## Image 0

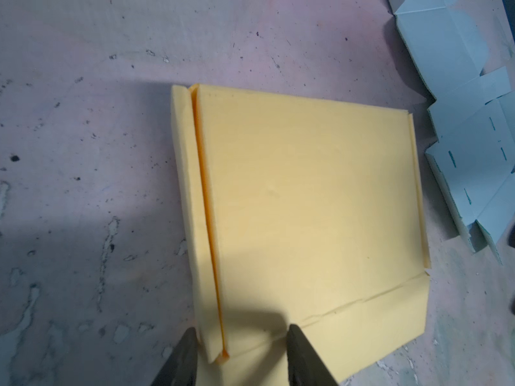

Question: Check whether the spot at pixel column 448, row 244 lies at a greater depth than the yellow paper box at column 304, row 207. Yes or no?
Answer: Yes.

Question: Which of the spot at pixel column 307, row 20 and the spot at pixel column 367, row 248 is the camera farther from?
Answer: spot at pixel column 307, row 20

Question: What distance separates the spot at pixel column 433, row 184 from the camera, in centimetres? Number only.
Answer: 25.4

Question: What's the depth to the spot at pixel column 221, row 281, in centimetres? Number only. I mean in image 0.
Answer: 8.2

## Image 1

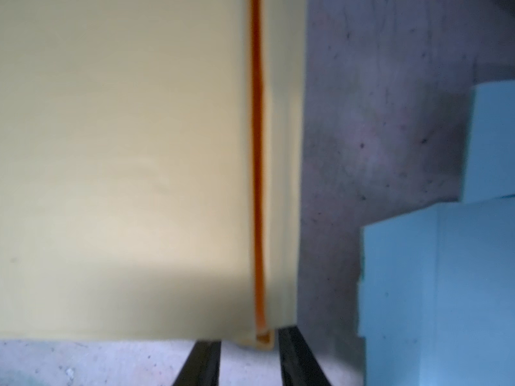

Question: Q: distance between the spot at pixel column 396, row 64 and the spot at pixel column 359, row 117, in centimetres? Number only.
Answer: 2.2

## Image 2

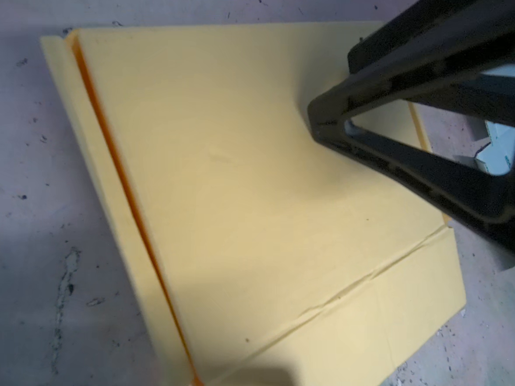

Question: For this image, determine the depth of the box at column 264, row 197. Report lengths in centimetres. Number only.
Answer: 10.6

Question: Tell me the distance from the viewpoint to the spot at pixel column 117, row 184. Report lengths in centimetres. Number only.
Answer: 8.7

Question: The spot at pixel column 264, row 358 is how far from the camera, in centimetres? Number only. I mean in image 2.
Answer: 9.1

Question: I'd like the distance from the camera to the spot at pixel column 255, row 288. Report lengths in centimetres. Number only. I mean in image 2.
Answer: 9.6

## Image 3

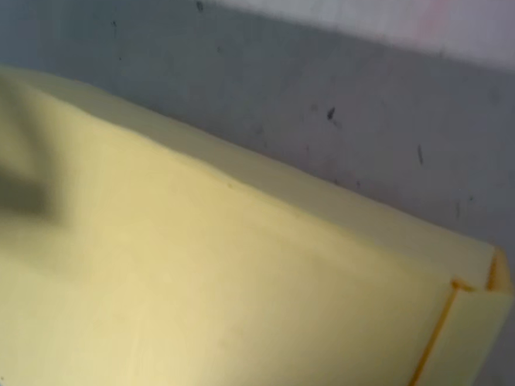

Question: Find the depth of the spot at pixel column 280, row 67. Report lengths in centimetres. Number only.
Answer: 13.3

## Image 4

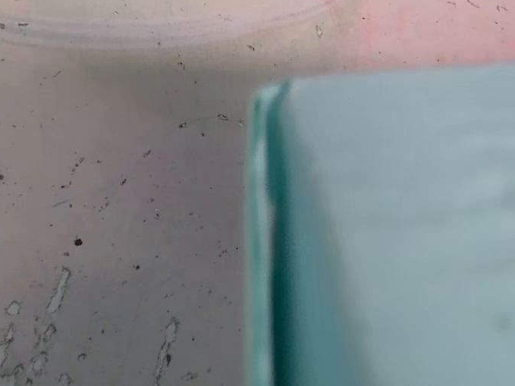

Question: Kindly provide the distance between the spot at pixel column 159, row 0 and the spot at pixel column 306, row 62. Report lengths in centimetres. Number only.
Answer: 8.9

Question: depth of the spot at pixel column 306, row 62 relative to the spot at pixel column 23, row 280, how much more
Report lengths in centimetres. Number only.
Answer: 8.9

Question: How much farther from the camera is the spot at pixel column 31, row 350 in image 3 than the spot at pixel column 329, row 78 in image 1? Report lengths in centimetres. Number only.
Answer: 3.6

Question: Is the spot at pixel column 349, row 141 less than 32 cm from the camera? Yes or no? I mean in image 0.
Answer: Yes.

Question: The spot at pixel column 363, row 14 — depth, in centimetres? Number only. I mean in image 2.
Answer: 23.2

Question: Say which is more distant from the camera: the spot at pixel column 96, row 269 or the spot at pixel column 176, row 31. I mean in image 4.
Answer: spot at pixel column 176, row 31

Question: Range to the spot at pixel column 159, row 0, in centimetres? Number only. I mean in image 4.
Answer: 27.3

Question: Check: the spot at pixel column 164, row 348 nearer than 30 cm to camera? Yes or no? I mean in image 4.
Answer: Yes.

